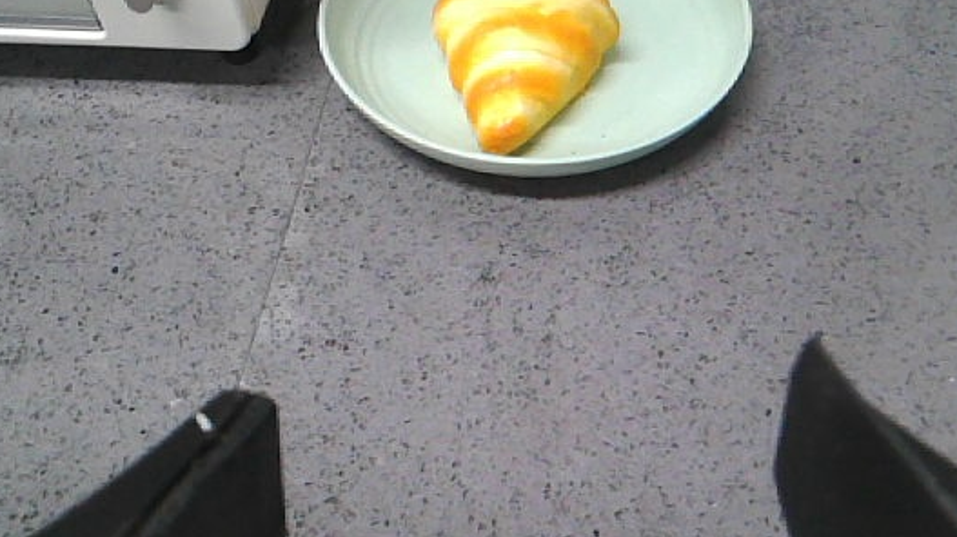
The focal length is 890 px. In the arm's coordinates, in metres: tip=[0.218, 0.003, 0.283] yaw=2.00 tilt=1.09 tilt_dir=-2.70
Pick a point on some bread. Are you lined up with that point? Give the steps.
Bread: pixel (525, 26)
Going straight down, the gripper lands: below the image
Error right in the image ≈ 0.000 m
Error up in the image ≈ 0.252 m
Image right, in the arm's axes = (cos(yaw), sin(yaw)) = (cos(2.00), sin(2.00)) = (-0.416, 0.909)
Image up, in the arm's axes = (-sin(yaw), cos(yaw)) = (-0.909, -0.416)
Move = error right · image right + error up · image up = 0.000 · (-0.416, 0.909) + 0.252 · (-0.909, -0.416) = (-0.229, -0.105) m
New position = tip + move = (0.218, 0.003) + (-0.229, -0.105) = (-0.011, -0.102) m
Distance to move = √((-0.229)² + (-0.105)²) = 0.252 m
Lined up (within 0.02 m)? 0.252 ≥ 0.02, so no
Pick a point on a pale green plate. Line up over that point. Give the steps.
Pale green plate: pixel (676, 62)
Going straight down, the gripper lands: below the image
Error right in the image ≈ 0.070 m
Error up in the image ≈ 0.273 m
Image right, in the arm's axes = (cos(yaw), sin(yaw)) = (cos(2.00), sin(2.00)) = (-0.416, 0.909)
Image up, in the arm's axes = (-sin(yaw), cos(yaw)) = (-0.909, -0.416)
Move = error right · image right + error up · image up = 0.070 · (-0.416, 0.909) + 0.273 · (-0.909, -0.416) = (-0.277, -0.050) m
New position = tip + move = (0.218, 0.003) + (-0.277, -0.050) = (-0.059, -0.047) m
Distance to move = √((-0.277)² + (-0.050)²) = 0.281 m
Already lined up (within 0.02 m)? 0.281 ≥ 0.02, so no
